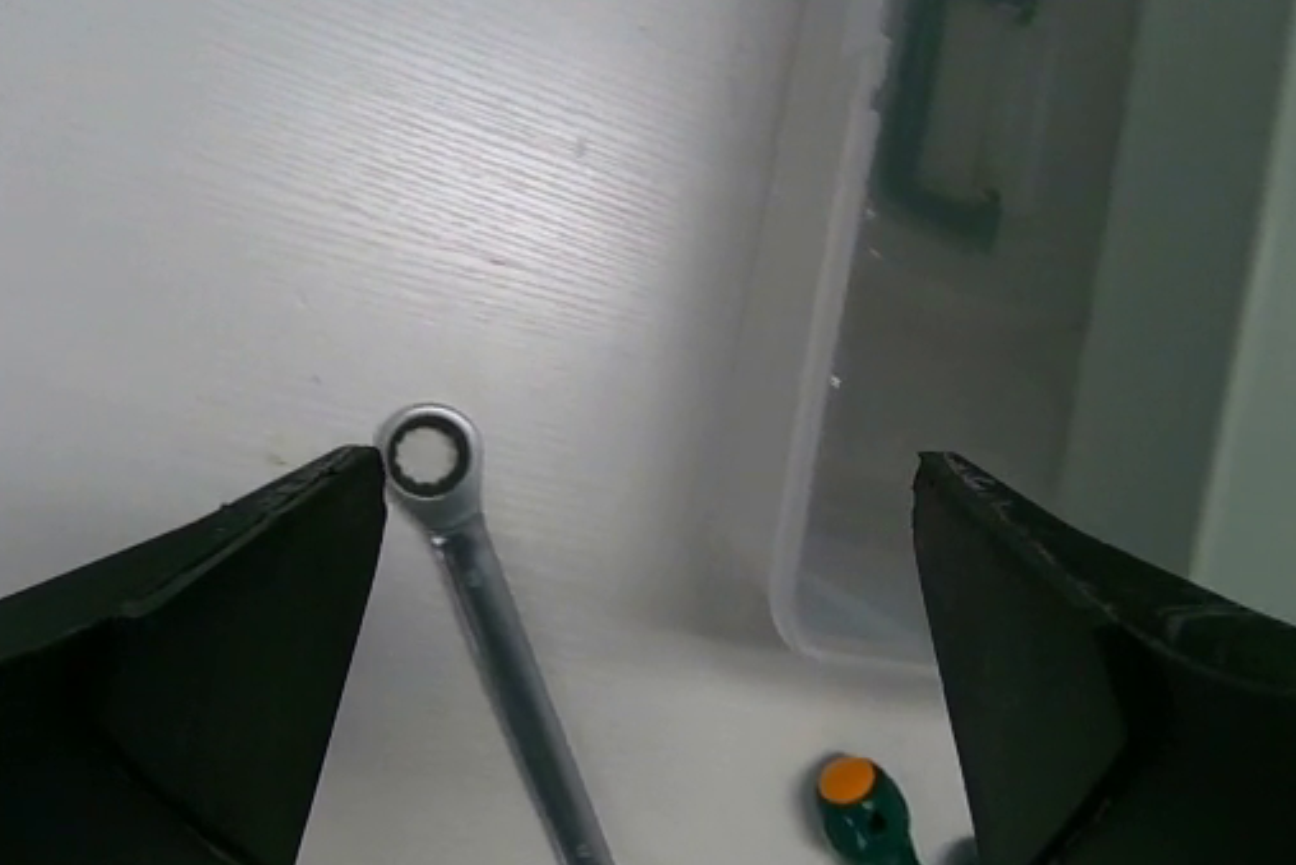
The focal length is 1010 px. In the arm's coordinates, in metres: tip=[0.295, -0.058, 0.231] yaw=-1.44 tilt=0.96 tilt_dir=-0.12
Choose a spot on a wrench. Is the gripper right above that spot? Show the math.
Wrench: pixel (440, 496)
Where the gripper would land: (465, 426)
Offset right in the picture ~ -0.009 m
Offset up in the picture ~ -0.024 m
Picture right, in the arm's axes = (cos(yaw), sin(yaw)) = (cos(-1.44), sin(-1.44)) = (0.130, -0.991)
Picture up, in the arm's axes = (-sin(yaw), cos(yaw)) = (0.991, 0.130)
Move = offset right * picture right + offset up * picture up = -0.009 * (0.130, -0.991) + (-0.024) * (0.991, 0.130) = (-0.025, 0.006) m
Target = tip + move = (0.295, -0.058) + (-0.025, 0.006) = (0.270, -0.052) m
Length of the move = sqrt((-0.025)**2 + 0.006**2) = 0.026 m
Lined up (within 0.02 m)? 0.026 >= 0.02, so no
